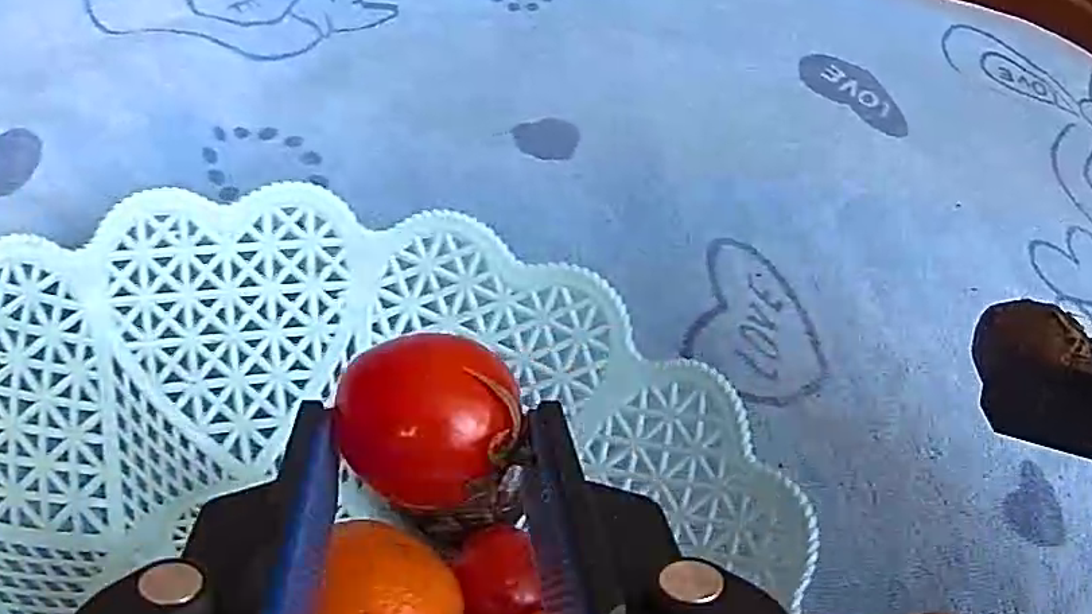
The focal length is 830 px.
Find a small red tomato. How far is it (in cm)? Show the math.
Location: (430, 411)
Endpoints: (335, 422), (521, 422)
Size in the image = 521 - 335 = 186 px
Real size: about 2.7 cm
Depth = focal length * real size / size in the image = 830 * 2.7 / 186 = 12.0 cm
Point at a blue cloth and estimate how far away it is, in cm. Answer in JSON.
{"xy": [811, 162], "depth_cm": 36.9}
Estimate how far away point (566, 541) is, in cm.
8.5
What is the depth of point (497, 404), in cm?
11.7
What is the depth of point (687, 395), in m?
0.20
